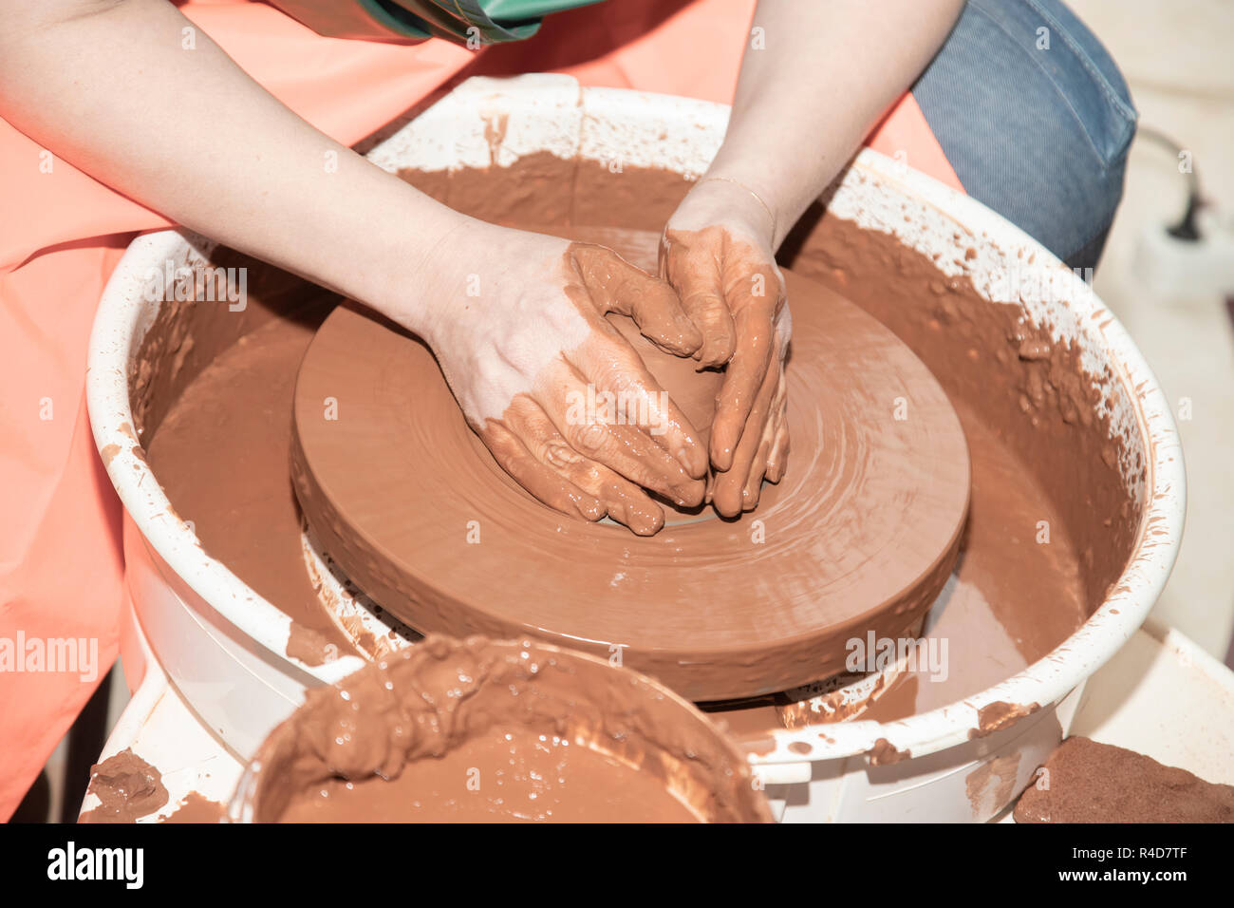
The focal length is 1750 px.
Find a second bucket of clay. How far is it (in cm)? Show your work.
Position in the image: (497, 745)
Opposite edges: (264, 745), (741, 756)
Span in pixels = sqrt((741 - 264)**2 + (756 - 745)**2) = 477 px
Physical span ~ 17.5 cm
Depth = focal length * physical span / span in pixels = 1750 * 17.5 / 477 = 64.2 cm
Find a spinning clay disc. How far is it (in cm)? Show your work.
Position in the image: (671, 577)
Opposite edges: (296, 488), (962, 522)
Span in pixels = sqrt((962 - 296)**2 + (522 - 488)**2) = 667 px
Physical span ~ 31.8 cm
Depth = focal length * physical span / span in pixels = 1750 * 31.8 / 667 = 83.4 cm
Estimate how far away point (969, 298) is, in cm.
105.0
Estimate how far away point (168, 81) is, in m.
0.856
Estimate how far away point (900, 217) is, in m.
1.049
